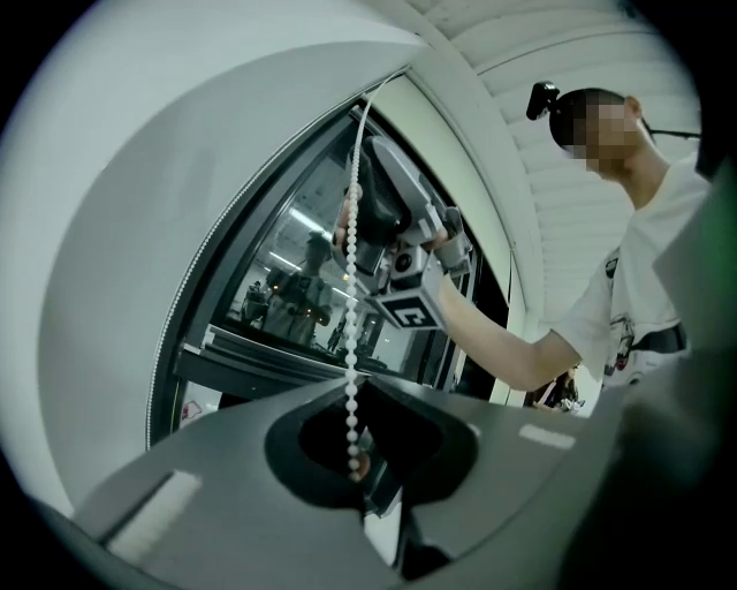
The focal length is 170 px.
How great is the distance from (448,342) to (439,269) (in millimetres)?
632

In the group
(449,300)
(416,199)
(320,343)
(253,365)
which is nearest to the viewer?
(416,199)

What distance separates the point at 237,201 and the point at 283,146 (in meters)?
0.156

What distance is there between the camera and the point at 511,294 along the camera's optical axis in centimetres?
127.8

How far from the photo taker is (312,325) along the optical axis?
14.78 inches

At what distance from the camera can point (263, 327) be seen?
1.018 feet

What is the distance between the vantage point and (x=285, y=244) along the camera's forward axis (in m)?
0.343

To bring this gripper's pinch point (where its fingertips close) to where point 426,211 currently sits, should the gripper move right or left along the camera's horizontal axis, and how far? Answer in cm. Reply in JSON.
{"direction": "right", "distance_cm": 4.7}

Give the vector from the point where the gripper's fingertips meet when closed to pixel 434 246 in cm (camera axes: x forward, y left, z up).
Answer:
(5.4, -6.0, 10.1)

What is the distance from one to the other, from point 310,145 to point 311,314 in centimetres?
40.2

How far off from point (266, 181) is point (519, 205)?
163.9cm

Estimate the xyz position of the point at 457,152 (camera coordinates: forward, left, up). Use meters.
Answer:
(0.730, -0.498, 0.768)

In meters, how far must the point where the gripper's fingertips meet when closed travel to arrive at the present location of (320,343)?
0.301

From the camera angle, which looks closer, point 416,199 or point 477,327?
point 416,199

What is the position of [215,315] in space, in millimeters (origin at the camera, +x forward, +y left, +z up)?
(245, 259, -37)

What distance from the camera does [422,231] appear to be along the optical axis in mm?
159

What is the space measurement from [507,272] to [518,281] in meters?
0.744

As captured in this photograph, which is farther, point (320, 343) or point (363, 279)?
point (320, 343)

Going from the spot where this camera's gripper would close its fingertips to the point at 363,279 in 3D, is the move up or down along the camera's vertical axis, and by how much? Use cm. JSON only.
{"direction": "up", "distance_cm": 6.7}

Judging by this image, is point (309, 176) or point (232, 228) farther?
point (309, 176)

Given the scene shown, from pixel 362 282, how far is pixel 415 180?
0.105 m

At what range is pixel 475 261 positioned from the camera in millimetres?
771

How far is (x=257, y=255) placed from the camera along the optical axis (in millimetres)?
307

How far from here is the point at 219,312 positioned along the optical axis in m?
0.252

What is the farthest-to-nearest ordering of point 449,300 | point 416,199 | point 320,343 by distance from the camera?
point 320,343 > point 449,300 > point 416,199

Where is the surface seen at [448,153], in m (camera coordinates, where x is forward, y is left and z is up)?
(0.647, -0.389, 0.660)

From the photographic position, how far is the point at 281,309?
0.336 m
